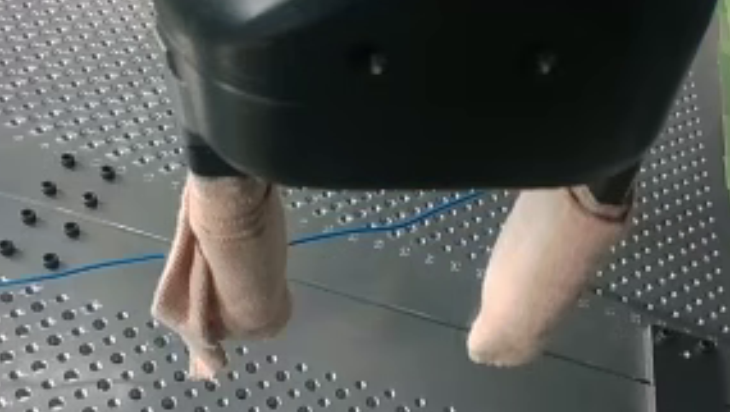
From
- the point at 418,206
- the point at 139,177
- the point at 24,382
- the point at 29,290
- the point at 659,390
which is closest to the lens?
the point at 24,382

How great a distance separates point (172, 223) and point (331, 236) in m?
0.114

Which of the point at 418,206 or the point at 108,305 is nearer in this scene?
the point at 108,305

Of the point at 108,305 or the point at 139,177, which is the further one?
the point at 139,177

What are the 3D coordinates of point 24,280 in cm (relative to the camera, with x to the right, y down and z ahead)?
(-21.4, 4.7, 48.2)

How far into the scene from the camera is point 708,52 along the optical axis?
87.7 cm

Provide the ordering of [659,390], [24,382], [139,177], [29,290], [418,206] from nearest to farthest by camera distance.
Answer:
1. [24,382]
2. [29,290]
3. [659,390]
4. [139,177]
5. [418,206]

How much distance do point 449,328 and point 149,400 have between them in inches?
8.22

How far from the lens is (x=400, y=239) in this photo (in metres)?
0.591

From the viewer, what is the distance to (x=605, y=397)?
52.8cm

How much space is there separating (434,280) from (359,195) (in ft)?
0.311

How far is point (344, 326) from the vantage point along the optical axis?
1.719 ft

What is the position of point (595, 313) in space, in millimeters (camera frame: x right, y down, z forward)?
(171, 80, 579)

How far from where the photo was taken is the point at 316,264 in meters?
0.556

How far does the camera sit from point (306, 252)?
563mm

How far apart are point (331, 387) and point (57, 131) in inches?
11.56

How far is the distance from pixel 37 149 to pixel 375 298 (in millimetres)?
274

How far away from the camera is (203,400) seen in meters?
0.463

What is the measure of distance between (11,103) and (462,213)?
1.185 ft

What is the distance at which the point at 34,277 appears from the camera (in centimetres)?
48.6

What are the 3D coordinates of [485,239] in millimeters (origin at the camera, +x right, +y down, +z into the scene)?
(94, 26, 609)

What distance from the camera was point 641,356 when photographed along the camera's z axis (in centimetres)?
55.9

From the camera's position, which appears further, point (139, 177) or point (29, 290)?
point (139, 177)
